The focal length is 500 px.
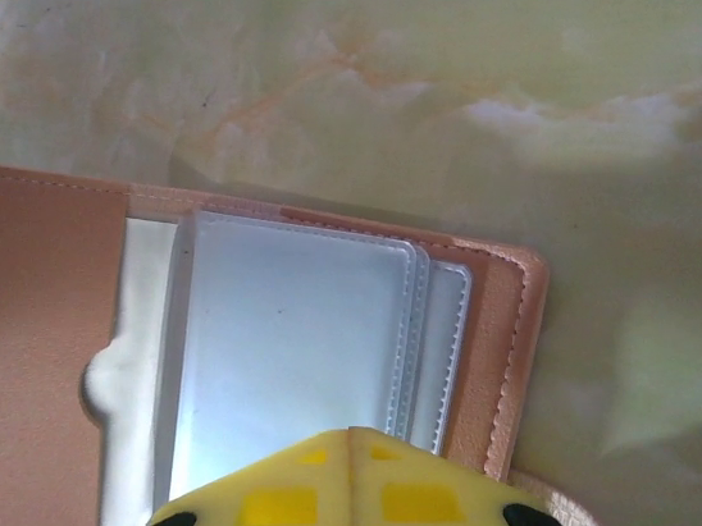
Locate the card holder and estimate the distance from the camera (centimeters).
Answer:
(41, 360), 11.7 centimeters

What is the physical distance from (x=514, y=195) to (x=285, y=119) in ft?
0.18

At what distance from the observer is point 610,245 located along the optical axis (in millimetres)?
86

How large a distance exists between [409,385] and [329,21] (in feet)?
0.27

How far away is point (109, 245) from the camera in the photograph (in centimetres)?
11.2

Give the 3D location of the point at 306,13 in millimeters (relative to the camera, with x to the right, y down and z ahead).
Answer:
(-10, -57, 113)

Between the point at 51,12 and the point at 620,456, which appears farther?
the point at 51,12

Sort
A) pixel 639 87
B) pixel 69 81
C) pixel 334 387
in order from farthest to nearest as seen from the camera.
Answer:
pixel 69 81
pixel 334 387
pixel 639 87

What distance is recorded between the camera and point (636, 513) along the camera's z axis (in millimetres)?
86

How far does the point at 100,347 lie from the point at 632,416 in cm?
11.3

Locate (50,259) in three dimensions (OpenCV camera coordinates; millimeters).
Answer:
(-69, -1, 111)

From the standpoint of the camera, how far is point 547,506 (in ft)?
0.30

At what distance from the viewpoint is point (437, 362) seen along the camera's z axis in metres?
0.10

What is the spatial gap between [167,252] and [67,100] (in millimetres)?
86

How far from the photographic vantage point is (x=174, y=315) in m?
0.12

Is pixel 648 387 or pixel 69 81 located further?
pixel 69 81

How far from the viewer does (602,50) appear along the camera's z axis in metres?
0.09

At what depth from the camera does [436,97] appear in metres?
0.10
